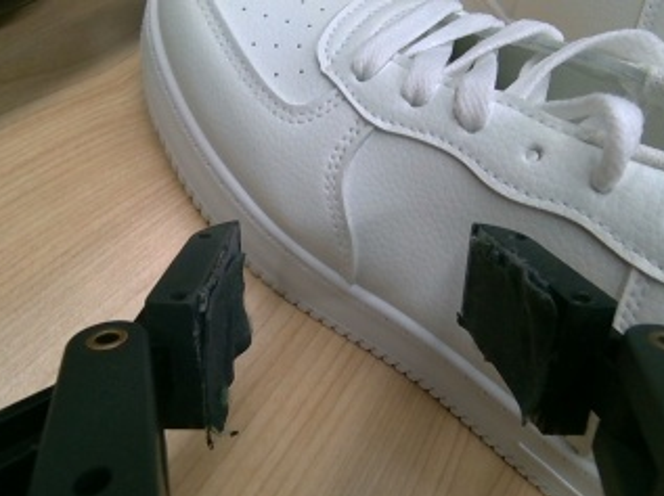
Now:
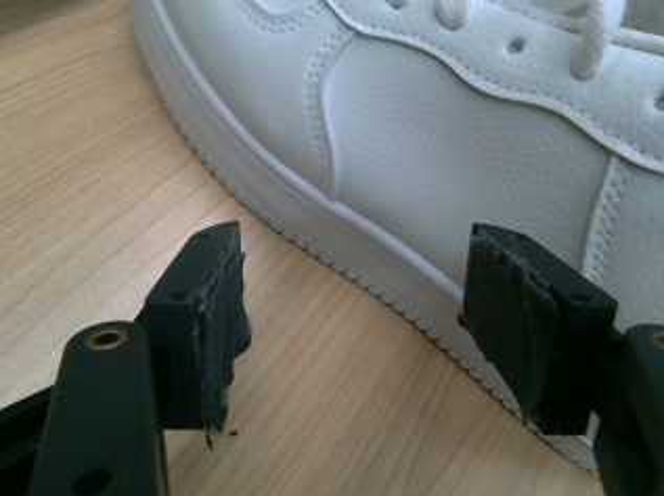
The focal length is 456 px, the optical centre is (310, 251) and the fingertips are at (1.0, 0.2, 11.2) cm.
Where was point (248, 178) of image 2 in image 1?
[264, 255]
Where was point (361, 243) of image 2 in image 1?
[378, 322]
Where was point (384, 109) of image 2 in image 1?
[403, 202]
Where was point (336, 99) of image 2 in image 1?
[355, 190]
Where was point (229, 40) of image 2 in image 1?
[247, 128]
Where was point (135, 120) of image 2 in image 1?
[148, 192]
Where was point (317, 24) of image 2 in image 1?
[335, 117]
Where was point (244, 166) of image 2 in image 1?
[260, 244]
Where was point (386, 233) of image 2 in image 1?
[403, 315]
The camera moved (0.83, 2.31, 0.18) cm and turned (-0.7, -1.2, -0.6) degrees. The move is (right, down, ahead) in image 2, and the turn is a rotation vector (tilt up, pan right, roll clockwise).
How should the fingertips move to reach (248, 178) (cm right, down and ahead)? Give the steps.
Match in image 1: (264, 255)
Lens distortion: small
With the camera's turn undone = (264, 255) rotated by (0.7, 1.2, 0.6) degrees = (274, 249)
Disparity in y = 249 - 178 = 71 px
Pixels from centre = 249 - 251 = -2 px
Depth = (focal length * move down - pixels from centre * move ahead) / disparity = (456 * 2.31 - (-2) * 0.18) / 71 = (1053.36 - (-0.36)) / 71 = 1053.72 / 71 = 14.8 cm
Right of the camera = (x - centre x) * depth / focal length = (248 - 310) * 14.8 / 456 = -2.0 cm
Down from the camera = (y - centre y) * depth / focal length = (178 - 251) * 14.8 / 456 = -2.4 cm
From the fingertips = (right, down, depth) - fingertips = (-2.0, -2.4, 14.8) - (1.0, 0.2, 11.2) = (-3.0, -2.6, 3.6) cm
Is that point where the fingertips would close? no
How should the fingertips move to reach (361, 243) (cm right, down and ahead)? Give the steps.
Match in image 1: (378, 322)
Lens distortion: small
With the camera's turn undone = (378, 322) rotated by (0.7, 1.2, 0.6) degrees = (387, 317)
Disparity in y = 317 - 243 = 74 px
Pixels from centre = 317 - 251 = 66 px
Depth = (focal length * move down - pixels from centre * move ahead) / disparity = (456 * 2.31 - 66 * 0.18) / 74 = (1053.36 - 11.88) / 74 = 1041.48 / 74 = 14.1 cm
Right of the camera = (x - centre x) * depth / focal length = (361 - 310) * 14.1 / 456 = 1.6 cm
Down from the camera = (y - centre y) * depth / focal length = (243 - 251) * 14.1 / 456 = -0.2 cm
From the fingertips = (right, down, depth) - fingertips = (1.6, -0.2, 14.1) - (1.0, 0.2, 11.2) = (0.6, -0.4, 2.9) cm
Is that point where the fingertips would close? no
